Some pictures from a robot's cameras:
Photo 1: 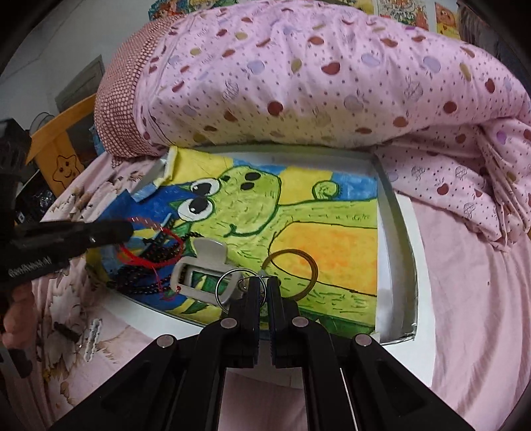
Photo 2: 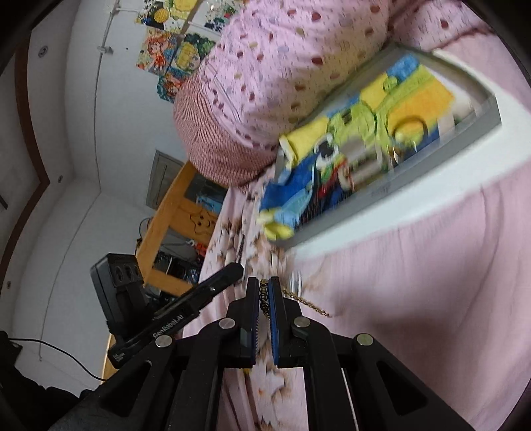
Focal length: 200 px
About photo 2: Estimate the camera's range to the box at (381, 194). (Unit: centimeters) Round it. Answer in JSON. {"answer_cm": 17}
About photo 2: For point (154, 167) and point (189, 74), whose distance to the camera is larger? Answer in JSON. {"answer": "point (154, 167)"}
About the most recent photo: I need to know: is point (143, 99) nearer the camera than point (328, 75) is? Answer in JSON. {"answer": false}
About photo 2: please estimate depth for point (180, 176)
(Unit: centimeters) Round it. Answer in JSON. {"answer_cm": 65}
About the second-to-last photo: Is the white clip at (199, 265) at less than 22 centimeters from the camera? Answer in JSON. {"answer": true}
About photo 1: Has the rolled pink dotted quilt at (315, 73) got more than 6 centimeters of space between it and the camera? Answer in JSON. {"answer": true}
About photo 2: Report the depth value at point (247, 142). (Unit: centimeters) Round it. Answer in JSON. {"answer_cm": 42}
